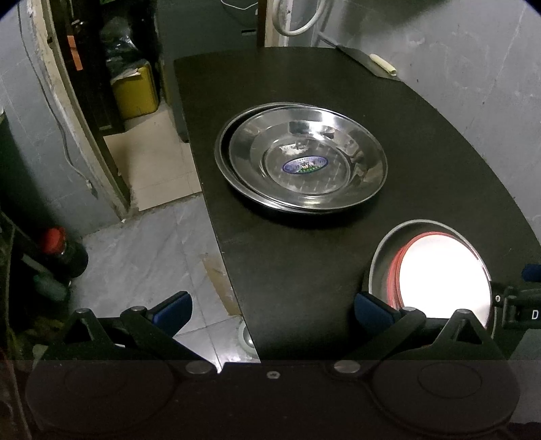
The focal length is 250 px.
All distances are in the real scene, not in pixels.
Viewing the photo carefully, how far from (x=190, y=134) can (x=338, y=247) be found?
8.66 inches

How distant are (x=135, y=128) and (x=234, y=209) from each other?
1.624 m

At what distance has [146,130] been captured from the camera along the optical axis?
4.595 feet

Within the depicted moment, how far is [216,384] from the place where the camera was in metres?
0.049

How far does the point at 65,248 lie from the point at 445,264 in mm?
1179

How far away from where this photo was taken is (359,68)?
0.452 meters

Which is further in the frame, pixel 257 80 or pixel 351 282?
pixel 257 80

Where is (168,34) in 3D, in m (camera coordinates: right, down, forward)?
(-0.456, -0.865, 0.779)

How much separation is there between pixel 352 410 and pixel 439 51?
59.3 centimetres

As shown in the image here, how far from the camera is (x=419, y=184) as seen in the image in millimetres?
276

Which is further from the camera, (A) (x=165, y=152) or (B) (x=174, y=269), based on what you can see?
(A) (x=165, y=152)

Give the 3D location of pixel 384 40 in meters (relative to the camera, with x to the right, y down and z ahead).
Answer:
(0.273, -0.470, 0.442)

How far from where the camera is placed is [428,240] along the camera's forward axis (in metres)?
0.160

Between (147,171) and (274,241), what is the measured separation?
126.7cm

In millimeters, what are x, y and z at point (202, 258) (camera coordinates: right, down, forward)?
(-291, 102, 1016)

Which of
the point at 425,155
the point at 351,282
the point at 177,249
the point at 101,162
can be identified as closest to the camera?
the point at 351,282

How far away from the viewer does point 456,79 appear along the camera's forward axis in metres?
0.328

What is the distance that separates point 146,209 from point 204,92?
92.8cm

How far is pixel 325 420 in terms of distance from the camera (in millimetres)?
39

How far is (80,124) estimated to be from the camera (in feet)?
2.046

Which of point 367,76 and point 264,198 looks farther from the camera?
point 367,76

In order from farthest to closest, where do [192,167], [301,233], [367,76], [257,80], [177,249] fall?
[192,167], [177,249], [367,76], [257,80], [301,233]

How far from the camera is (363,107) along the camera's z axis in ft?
1.169
